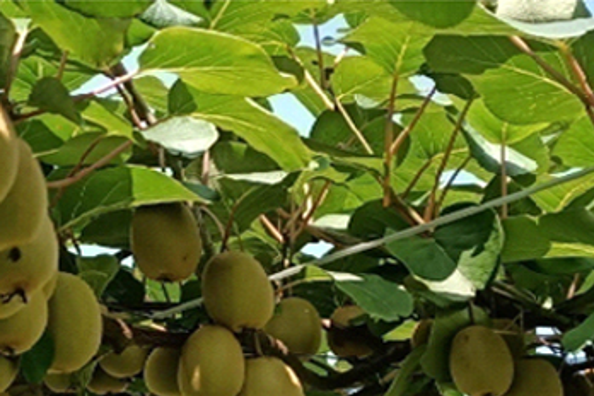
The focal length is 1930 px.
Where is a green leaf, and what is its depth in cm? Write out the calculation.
Location: (214, 62)
Endpoints: (145, 46), (292, 82)
Size in pixels = √((292 - 145)² + (82 - 46)²) = 151 px
Actual size ≈ 10.6 cm
Depth = focal length × actual size / size in pixels = 1930 × 10.6 / 151 = 135.5 cm
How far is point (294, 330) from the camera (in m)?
1.559
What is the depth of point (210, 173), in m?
1.511
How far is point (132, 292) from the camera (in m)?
1.610
